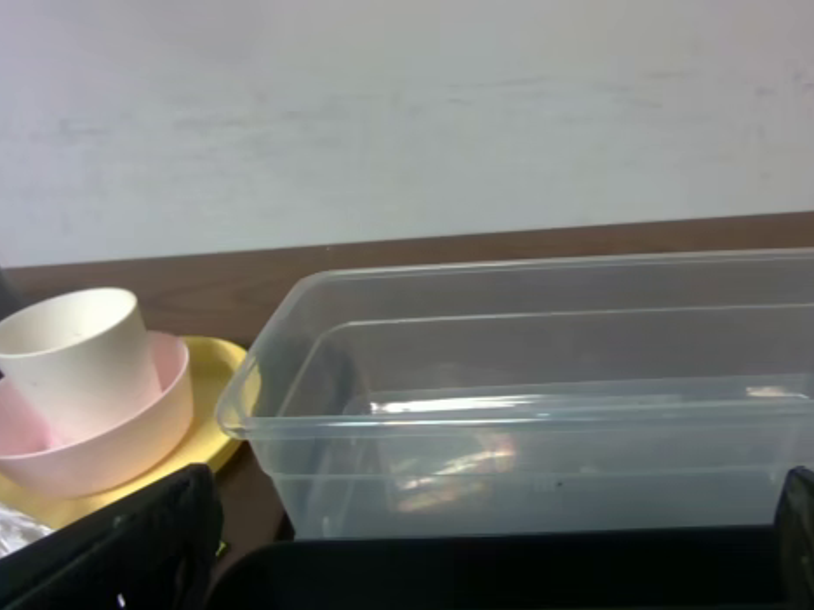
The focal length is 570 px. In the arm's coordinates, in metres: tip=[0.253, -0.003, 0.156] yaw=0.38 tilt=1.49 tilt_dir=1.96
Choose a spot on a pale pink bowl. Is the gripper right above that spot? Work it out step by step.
Pale pink bowl: at (2, 435)
Spot straight below the gripper: below the image
Offset right in the image: about -0.290 m
Offset up in the image: about 0.173 m
Image right, in the arm's axes = (cos(yaw), sin(yaw)) = (cos(0.38), sin(0.38)) = (0.929, 0.371)
Image up, in the arm's axes = (-sin(yaw), cos(yaw)) = (-0.371, 0.929)
Move = offset right * image right + offset up * image up = -0.290 * (0.929, 0.371) + 0.173 * (-0.371, 0.929) = (-0.334, 0.053) m
New position = tip + move = (0.253, -0.003) + (-0.334, 0.053) = (-0.081, 0.050) m
Length of the move = sqrt((-0.334)^2 + 0.053^2) = 0.338 m
Lined up (within 0.02 m)? 0.338 >= 0.02, so no
